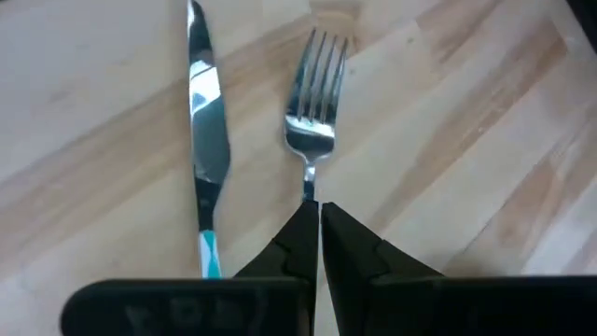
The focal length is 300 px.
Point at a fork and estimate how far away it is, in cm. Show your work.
Position in the image: (310, 118)
Opposite edges: (286, 111), (335, 118)
Span in pixels = sqrt((335 - 286)^2 + (118 - 111)^2) = 49 px
True span ≈ 2.7 cm
Distance from the camera = focal length * true span / span in pixels = 300 * 2.7 / 49 = 16.5 cm
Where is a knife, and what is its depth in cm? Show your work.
Position in the image: (210, 145)
Opposite edges: (191, 139), (227, 137)
Span in pixels = sqrt((227 - 191)^2 + (139 - 137)^2) = 36 px
True span ≈ 1.6 cm
Distance from the camera = focal length * true span / span in pixels = 300 * 1.6 / 36 = 13.3 cm
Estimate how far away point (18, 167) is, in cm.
12.2
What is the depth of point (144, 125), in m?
0.14
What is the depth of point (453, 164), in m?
0.19
